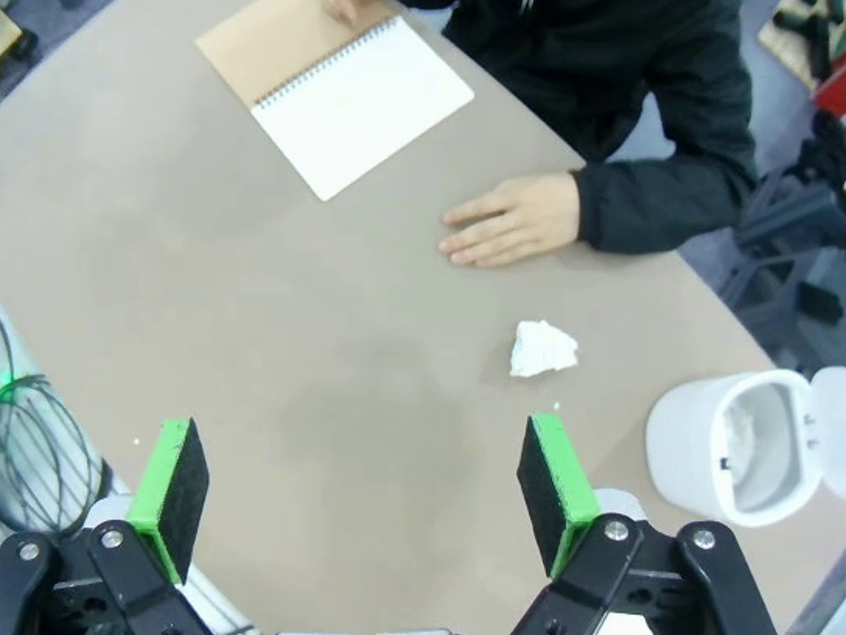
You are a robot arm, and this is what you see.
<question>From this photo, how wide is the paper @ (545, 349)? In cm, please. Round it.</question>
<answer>6 centimeters.</answer>
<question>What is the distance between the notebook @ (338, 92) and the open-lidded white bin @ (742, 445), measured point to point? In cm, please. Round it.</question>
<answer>57 centimeters.</answer>
